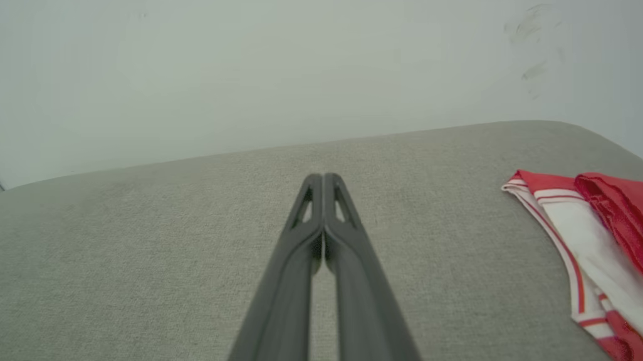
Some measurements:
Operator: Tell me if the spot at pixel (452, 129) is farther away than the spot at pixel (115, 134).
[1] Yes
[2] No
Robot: 2
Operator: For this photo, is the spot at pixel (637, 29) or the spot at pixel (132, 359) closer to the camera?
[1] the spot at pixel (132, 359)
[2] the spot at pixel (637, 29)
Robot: 1
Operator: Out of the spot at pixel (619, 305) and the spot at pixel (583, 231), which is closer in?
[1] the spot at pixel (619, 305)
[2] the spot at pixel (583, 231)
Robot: 1
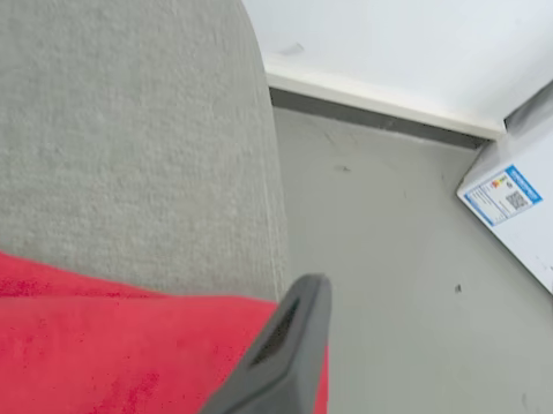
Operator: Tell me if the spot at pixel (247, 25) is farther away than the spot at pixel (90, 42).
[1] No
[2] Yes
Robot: 2
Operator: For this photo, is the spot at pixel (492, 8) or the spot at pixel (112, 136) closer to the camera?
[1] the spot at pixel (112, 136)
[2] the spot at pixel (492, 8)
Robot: 1
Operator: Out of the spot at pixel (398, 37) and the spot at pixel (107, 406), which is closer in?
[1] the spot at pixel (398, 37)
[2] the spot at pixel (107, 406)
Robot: 2
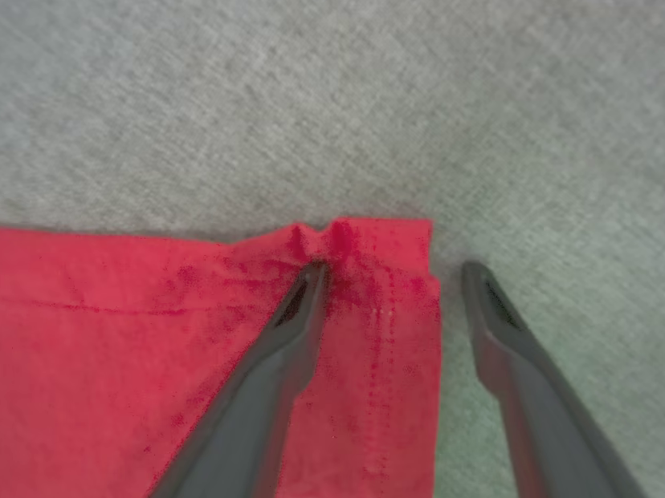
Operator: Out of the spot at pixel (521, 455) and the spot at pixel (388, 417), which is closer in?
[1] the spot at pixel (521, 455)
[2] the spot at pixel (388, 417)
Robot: 1
